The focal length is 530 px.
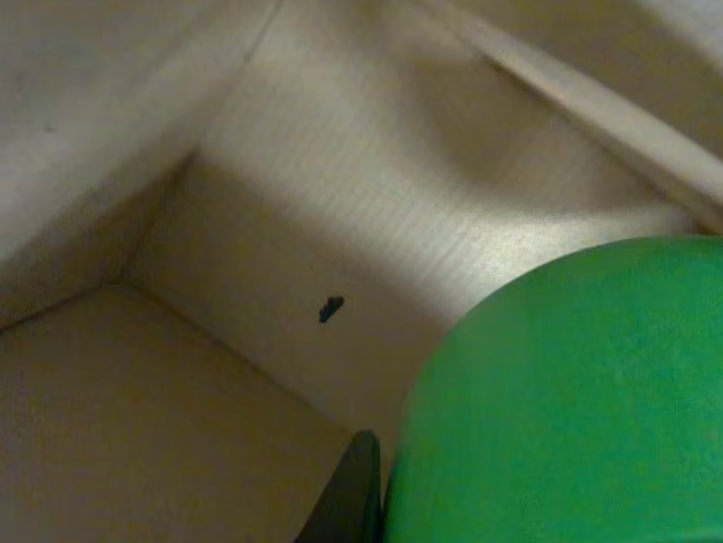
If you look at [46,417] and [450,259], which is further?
[450,259]

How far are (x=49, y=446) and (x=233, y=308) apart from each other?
0.070 m

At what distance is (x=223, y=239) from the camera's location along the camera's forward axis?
0.180 metres

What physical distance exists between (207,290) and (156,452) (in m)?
0.060

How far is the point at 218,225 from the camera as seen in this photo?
0.588ft

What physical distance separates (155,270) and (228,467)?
0.244ft

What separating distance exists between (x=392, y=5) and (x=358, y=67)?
0.020 meters

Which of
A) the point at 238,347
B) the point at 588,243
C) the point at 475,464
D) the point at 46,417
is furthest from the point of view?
the point at 238,347

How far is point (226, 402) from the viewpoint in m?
0.170

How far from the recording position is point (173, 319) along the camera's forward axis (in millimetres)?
187

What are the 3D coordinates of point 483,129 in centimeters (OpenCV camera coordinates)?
(3.6, -4.2, 15.4)

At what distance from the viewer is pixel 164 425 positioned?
0.495ft

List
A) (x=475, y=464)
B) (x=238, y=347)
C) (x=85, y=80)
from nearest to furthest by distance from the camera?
1. (x=475, y=464)
2. (x=85, y=80)
3. (x=238, y=347)

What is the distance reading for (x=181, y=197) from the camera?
0.179 m

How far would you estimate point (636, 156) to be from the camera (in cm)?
14.1

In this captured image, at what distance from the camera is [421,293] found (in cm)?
17.2

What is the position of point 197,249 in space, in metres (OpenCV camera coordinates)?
(-0.055, -0.007, 0.183)

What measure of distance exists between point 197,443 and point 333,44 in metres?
0.121

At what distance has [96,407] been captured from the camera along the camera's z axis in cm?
14.3

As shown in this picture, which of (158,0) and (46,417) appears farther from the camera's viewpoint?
(46,417)

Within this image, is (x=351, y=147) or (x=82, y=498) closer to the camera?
(x=82, y=498)

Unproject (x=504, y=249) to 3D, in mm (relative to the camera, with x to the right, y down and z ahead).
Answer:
(45, -7, 163)
